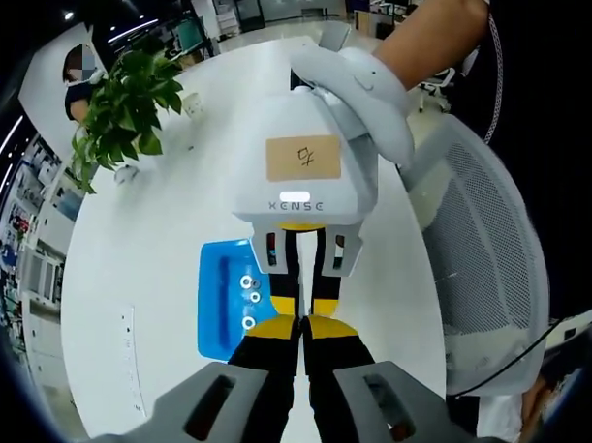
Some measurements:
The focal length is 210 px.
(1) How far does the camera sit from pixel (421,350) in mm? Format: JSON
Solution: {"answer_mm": 215}
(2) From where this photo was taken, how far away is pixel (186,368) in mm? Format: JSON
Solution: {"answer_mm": 245}
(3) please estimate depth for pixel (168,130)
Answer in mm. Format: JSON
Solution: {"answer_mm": 582}
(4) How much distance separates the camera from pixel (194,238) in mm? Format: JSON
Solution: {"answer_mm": 356}
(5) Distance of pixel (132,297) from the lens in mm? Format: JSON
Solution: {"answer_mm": 315}
